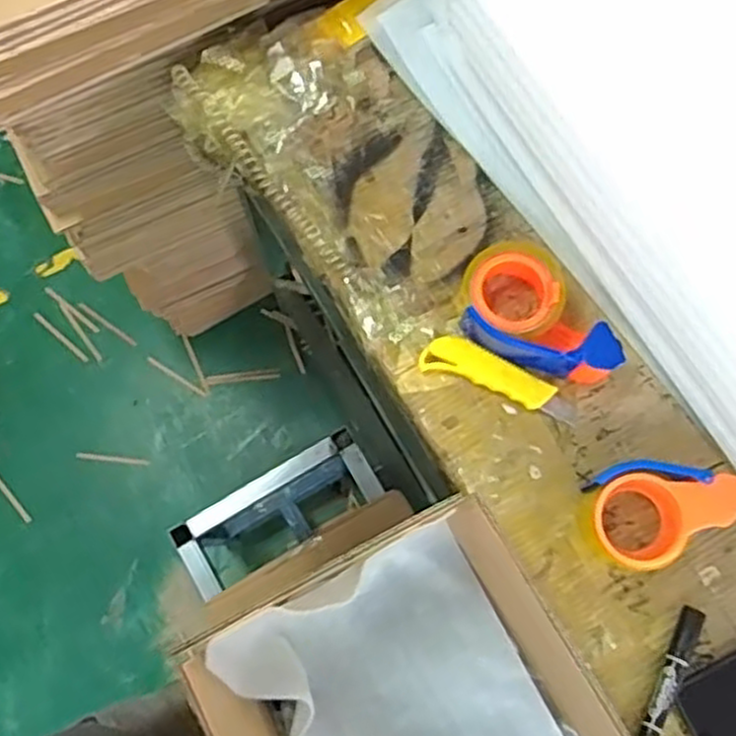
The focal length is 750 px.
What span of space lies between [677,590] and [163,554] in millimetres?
1025

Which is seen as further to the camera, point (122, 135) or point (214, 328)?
point (214, 328)

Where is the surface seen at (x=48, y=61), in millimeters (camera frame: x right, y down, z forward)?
(-300, -288, 707)

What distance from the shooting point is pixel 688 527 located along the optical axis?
64.1cm

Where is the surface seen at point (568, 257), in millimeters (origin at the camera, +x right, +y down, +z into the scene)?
(195, -107, 731)

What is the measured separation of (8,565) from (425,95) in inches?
46.36

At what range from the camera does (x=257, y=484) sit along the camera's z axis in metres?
1.099

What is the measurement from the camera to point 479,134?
0.754m

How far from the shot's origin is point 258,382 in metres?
1.503

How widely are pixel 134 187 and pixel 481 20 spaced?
57.2 cm

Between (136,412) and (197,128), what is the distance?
0.843m

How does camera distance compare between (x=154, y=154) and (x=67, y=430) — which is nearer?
(x=154, y=154)

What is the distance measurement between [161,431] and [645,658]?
1054 millimetres

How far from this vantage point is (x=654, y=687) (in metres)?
0.653

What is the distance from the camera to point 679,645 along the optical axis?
652 millimetres

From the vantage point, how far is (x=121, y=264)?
46.88 inches

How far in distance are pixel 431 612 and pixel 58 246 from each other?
1.156 meters

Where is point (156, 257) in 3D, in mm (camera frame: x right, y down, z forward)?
(-345, -181, 1227)

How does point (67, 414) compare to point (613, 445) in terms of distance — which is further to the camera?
point (67, 414)

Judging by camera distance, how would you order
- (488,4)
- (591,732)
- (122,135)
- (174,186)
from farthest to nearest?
(174,186) → (122,135) → (591,732) → (488,4)

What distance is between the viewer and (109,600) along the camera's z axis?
1.407m

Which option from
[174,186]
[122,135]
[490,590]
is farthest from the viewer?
[174,186]

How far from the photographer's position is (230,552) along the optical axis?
139.4 centimetres
